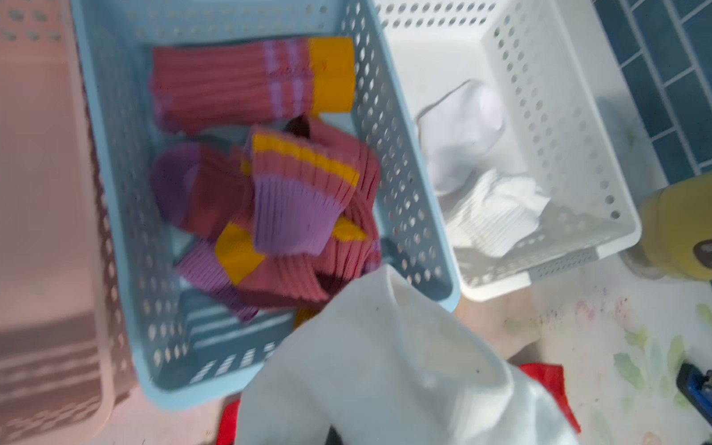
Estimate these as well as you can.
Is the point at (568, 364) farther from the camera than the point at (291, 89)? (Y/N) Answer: Y
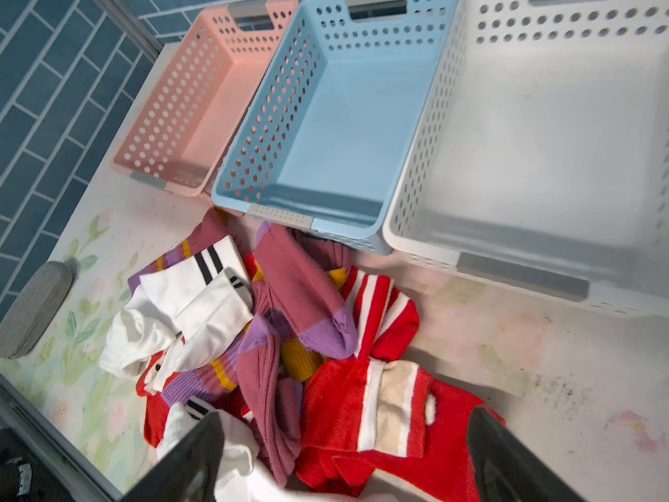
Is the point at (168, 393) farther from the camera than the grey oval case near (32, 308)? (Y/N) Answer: N
